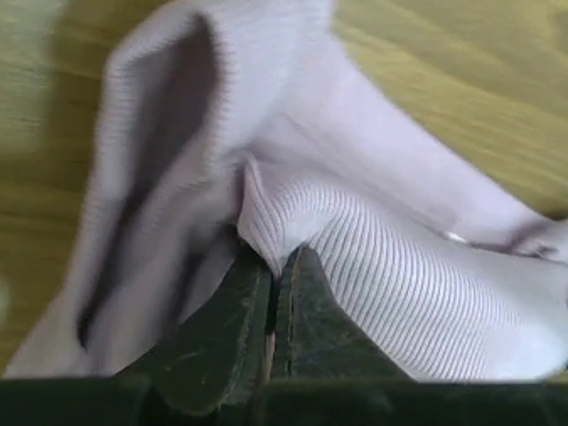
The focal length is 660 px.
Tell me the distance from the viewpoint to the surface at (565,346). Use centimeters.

21.8cm.

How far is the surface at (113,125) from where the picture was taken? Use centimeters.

13.9cm.

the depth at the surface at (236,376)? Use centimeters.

7.7cm.

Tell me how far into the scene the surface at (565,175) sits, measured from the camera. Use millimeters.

255mm.

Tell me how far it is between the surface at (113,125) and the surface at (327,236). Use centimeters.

5.1cm.

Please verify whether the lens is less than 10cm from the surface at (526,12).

No.

